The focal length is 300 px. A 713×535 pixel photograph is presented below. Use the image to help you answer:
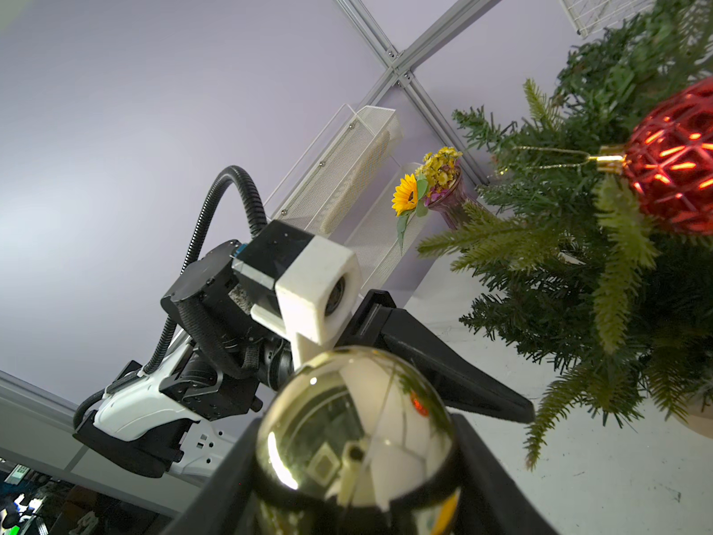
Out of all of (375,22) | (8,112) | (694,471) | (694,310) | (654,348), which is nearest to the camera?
(694,310)

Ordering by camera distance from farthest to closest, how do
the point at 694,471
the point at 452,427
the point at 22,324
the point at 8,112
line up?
1. the point at 22,324
2. the point at 8,112
3. the point at 694,471
4. the point at 452,427

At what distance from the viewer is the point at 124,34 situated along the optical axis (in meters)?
0.55

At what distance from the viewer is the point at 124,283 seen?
60.2cm

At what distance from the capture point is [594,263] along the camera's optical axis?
185 millimetres

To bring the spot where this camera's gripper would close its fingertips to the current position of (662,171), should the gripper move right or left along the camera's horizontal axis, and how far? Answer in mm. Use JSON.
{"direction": "right", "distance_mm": 115}

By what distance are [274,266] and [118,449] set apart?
39.7 centimetres

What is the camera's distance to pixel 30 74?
505mm

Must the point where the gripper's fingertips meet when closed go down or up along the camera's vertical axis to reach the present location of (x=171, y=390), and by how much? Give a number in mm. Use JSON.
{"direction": "down", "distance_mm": 57}

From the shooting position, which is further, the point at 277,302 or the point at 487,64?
the point at 487,64

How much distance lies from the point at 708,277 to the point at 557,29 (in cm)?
48.3

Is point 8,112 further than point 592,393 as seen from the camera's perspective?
Yes

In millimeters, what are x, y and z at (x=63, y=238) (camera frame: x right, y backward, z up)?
(-548, -554, 50)

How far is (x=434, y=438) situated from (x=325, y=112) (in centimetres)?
75.0

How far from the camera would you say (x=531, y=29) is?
50.7cm

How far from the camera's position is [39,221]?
1.767 ft

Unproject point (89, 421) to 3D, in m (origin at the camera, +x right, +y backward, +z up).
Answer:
(-0.307, -0.344, -0.165)

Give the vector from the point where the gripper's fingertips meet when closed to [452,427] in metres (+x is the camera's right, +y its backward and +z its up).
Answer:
(0.024, 0.020, 0.012)

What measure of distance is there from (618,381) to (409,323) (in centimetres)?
14.9

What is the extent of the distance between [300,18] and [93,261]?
0.64 metres

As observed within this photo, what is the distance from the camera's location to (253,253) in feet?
0.43

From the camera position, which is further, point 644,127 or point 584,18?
point 584,18

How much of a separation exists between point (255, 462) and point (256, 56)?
0.76 meters

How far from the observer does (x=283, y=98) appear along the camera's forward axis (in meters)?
0.67

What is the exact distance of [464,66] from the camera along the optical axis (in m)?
0.64

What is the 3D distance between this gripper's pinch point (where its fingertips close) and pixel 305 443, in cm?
3.3

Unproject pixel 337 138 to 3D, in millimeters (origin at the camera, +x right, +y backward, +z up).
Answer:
(-45, -704, 284)
